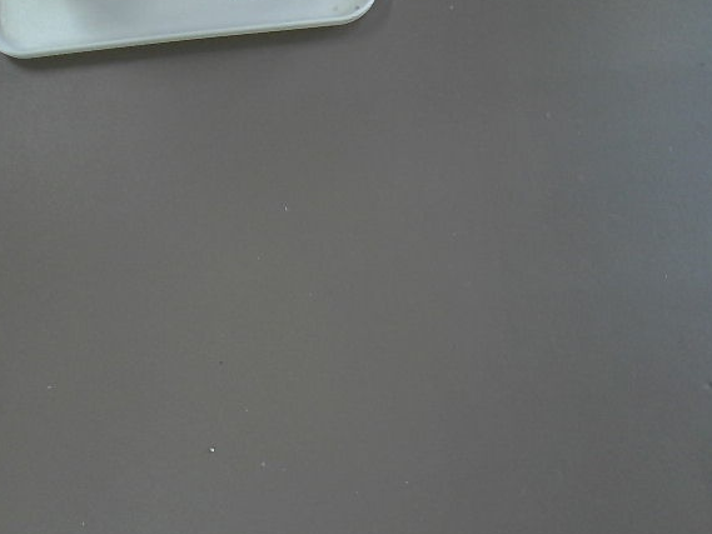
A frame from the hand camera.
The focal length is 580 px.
Question: What's the length of the vector from point (338, 412) to point (601, 110)? (Unit: inches)
Answer: roughly 11.7 in

Question: the depth at point (338, 412)? (Unit: inches)
Answer: roughly 16.2 in

Question: camera to point (601, 110) distance pls
(Unit: inches)
Answer: roughly 17.4 in

Question: camera to point (371, 482) distance pls
(Unit: inches)
Answer: roughly 15.9 in

Question: In this picture, how far from the camera is point (623, 360)? (Unit: inches)
Answer: roughly 16.4 in

Question: Guess how far point (248, 210) is from the lens. (Unit: inches)
Answer: roughly 16.9 in

